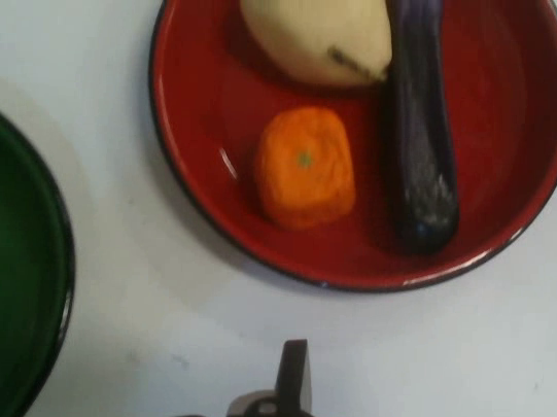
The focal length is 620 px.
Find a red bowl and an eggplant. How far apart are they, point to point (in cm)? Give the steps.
Red bowl: at (218, 90), depth ≈ 37.4 cm
Eggplant: at (424, 184), depth ≈ 34.1 cm
Difference in the image plane ≈ 13.3 cm
Depth difference = 37.4 - 34.1 = 3.3 cm
Total distance = √(difference in the image plane² + depth difference²) = √(13.3² + 3.3²) = 13.7 cm
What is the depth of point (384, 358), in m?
0.362
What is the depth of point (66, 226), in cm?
31.9
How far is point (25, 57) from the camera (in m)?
0.366
